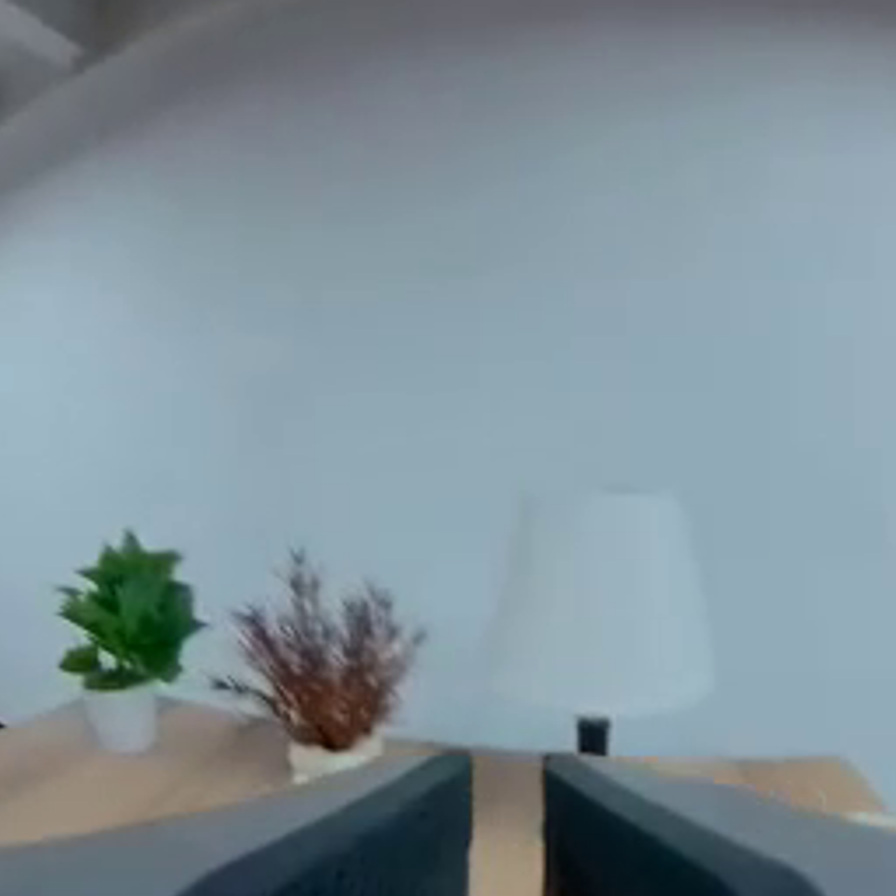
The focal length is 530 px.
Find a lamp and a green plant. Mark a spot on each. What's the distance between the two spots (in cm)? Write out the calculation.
Lamp: at (600, 603), depth ~ 41.2 cm
Green plant: at (127, 617), depth ~ 58.7 cm
Difference in the image plane ~ 55.4 cm
Depth difference = 58.7 - 41.2 = 17.5 cm
Distance = sqrt(difference in the image plane**2 + depth difference**2) = sqrt(55.4**2 + 17.5**2) = 58.1 cm
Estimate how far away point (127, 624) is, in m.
0.587
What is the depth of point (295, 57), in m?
1.218
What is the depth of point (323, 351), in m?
1.179
